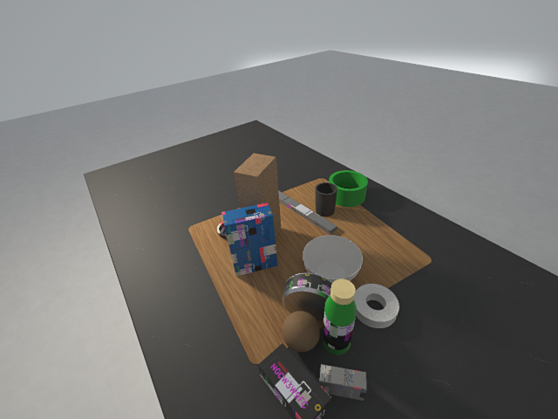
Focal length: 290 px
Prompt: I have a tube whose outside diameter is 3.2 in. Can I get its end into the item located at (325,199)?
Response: No.

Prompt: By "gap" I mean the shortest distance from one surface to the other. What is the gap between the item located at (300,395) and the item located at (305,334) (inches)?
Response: 0.3

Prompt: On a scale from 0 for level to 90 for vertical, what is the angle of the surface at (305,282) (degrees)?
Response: 9

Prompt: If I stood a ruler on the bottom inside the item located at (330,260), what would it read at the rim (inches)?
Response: 1.9

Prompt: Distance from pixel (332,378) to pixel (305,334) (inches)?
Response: 2.4

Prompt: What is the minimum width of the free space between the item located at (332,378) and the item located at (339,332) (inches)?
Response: 1.3

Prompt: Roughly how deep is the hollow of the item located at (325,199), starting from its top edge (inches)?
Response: 2.4

